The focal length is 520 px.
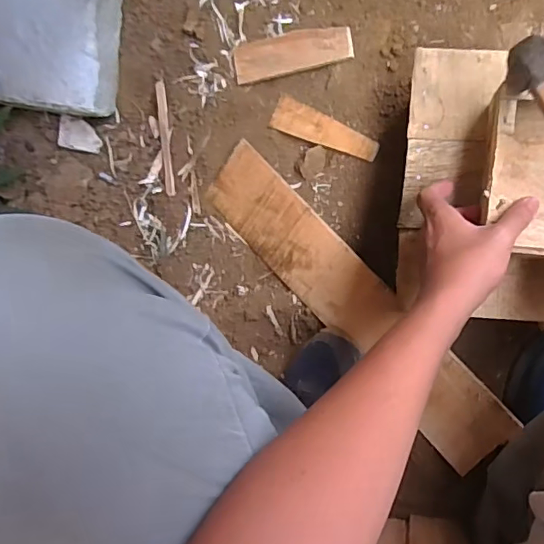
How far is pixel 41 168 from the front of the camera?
0.789 m

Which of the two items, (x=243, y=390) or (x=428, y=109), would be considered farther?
(x=428, y=109)

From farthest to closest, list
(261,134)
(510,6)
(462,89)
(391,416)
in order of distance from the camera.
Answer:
(261,134) > (510,6) > (462,89) > (391,416)

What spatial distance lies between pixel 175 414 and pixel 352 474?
3.87 inches

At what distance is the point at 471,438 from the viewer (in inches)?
21.55

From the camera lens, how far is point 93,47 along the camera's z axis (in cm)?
73.3

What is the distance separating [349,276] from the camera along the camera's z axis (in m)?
0.630

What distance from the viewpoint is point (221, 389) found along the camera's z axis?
292 millimetres

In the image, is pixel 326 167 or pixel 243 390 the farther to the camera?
pixel 326 167

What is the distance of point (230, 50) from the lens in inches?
28.61

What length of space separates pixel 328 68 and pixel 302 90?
43 mm

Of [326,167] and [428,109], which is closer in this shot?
[428,109]

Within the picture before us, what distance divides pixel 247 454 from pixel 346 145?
1.508 ft

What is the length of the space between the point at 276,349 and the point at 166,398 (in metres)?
0.443

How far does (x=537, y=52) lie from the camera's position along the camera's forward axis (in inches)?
14.04

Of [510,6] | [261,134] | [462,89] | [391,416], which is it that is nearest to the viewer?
[391,416]

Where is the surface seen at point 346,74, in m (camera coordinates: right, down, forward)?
(0.098, -0.242, 0.669)

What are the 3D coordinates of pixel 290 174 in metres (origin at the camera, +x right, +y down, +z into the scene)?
(0.031, -0.124, 0.705)

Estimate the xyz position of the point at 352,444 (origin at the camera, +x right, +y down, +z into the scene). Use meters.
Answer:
(0.046, 0.097, 0.283)

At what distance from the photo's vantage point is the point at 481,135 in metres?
0.508

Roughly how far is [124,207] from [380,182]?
347 millimetres

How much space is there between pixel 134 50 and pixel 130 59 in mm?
13

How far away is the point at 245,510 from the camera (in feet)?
0.827
